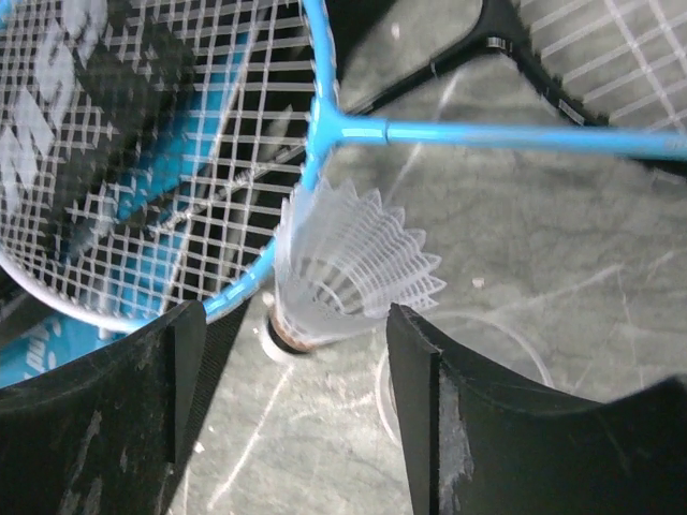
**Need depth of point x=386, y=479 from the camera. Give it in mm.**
~199 millimetres

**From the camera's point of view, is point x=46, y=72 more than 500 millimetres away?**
no

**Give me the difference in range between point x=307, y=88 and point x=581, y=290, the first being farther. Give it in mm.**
~37 millimetres

